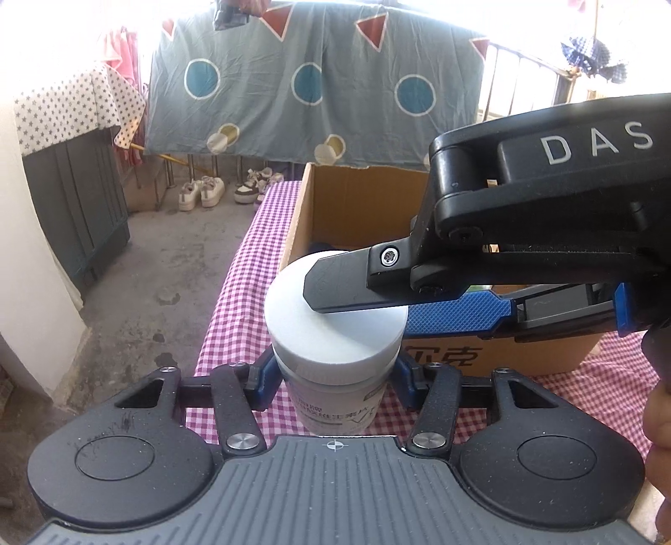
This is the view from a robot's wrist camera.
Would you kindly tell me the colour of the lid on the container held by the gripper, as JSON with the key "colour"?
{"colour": "white"}
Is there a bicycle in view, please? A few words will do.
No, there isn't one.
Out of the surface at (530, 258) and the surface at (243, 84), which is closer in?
surface at (530, 258)
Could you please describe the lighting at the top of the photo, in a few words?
Very bright and overexposed.
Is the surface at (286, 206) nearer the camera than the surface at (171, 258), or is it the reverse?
surface at (286, 206)
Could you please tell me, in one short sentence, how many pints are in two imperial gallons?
There are 16 pints in two imperial gallons.
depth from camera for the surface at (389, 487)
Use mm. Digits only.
48
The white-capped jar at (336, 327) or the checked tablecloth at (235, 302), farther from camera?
checked tablecloth
